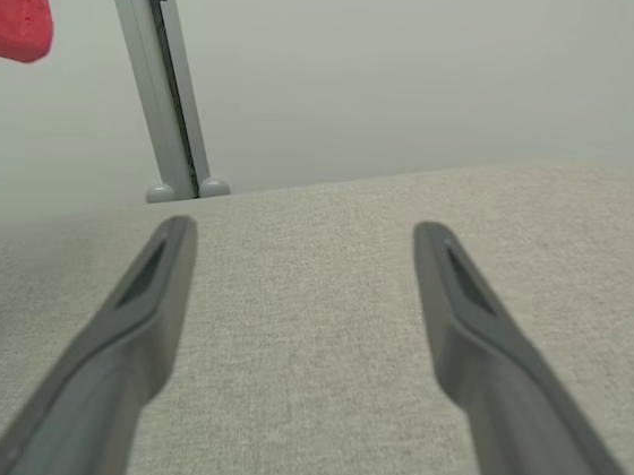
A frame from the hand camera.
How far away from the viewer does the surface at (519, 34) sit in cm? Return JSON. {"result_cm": 62.2}
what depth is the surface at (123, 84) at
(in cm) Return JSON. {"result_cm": 64.1}
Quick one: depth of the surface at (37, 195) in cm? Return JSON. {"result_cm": 71.2}
